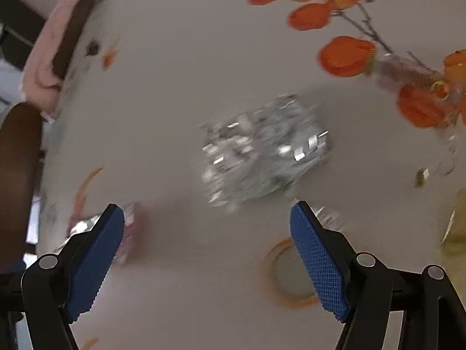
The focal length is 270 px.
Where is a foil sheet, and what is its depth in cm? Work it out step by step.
Position in the image: (257, 152)
Edges: (203, 172), (322, 127)
Size in the image = √((322 − 203)² + (172 − 127)²) = 127 px
Actual size ≈ 12.5 cm
Depth = focal length × actual size / size in the image = 270 × 12.5 / 127 = 26.6 cm
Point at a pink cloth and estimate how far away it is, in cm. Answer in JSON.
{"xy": [41, 87], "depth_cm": 59.6}
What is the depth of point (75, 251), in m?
0.08
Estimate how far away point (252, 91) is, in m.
0.28
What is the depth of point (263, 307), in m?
0.19
